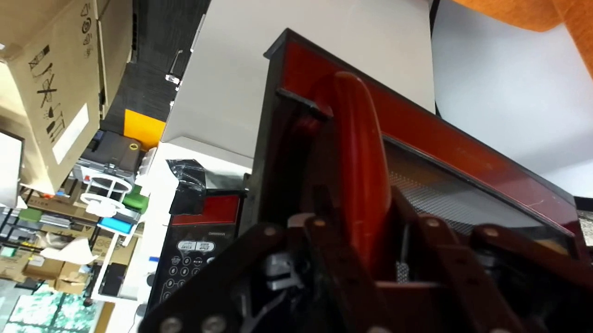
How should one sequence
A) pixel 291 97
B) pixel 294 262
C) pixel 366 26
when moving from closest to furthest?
pixel 294 262
pixel 291 97
pixel 366 26

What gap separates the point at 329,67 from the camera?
0.754ft

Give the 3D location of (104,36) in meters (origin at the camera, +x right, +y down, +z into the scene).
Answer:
(-0.647, -0.444, 1.143)

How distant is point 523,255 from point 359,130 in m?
0.087

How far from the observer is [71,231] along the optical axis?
295.8 cm

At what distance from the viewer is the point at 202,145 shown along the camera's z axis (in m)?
0.440

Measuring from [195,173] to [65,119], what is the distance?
87.3cm

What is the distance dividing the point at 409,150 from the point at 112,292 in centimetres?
387.6

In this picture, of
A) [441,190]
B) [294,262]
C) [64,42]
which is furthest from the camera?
[64,42]

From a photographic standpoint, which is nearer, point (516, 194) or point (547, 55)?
point (516, 194)

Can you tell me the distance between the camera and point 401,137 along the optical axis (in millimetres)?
252

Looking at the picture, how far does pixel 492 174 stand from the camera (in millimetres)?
331

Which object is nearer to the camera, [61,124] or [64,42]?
[64,42]

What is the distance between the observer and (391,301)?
0.294 feet

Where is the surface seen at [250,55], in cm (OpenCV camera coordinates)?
(-7.3, -18.0, 53.9)

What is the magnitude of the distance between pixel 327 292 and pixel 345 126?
0.099 m

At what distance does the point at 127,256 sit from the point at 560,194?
12.531 ft

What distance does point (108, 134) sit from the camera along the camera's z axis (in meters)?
2.531

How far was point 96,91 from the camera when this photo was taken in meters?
1.281

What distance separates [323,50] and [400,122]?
3.11 inches

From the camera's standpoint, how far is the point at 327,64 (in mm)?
230

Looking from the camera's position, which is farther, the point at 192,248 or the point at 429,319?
the point at 192,248

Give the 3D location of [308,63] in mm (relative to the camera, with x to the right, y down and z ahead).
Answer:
(7, -68, 221)
